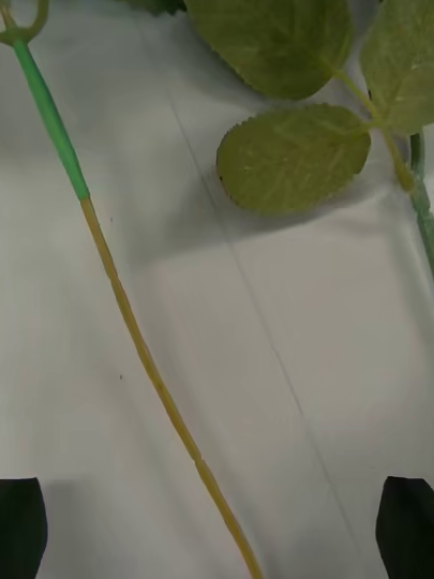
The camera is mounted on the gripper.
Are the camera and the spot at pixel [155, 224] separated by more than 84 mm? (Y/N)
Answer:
Y.
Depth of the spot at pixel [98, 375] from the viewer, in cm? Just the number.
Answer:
12.1
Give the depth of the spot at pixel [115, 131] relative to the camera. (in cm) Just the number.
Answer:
13.6
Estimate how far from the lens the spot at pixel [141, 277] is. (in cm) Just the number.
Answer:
12.8
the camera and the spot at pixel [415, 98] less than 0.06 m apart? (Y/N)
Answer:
N.
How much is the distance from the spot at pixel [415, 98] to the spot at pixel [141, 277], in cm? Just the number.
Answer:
9.7
